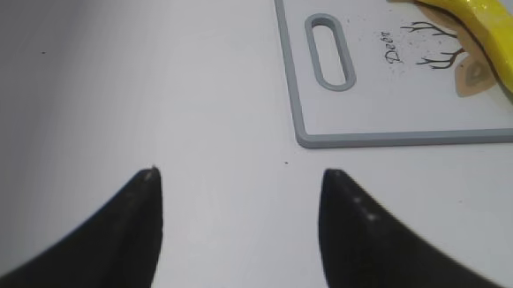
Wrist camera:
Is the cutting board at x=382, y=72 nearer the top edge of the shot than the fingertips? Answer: yes
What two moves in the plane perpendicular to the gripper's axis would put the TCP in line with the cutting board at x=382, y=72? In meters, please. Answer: right by 0.148 m, then down by 0.069 m
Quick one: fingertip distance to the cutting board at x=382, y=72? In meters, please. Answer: around 0.356 m
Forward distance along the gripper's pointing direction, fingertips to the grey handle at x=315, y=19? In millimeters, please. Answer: around 387 mm
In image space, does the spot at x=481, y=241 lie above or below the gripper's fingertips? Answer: below
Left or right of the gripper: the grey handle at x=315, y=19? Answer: right
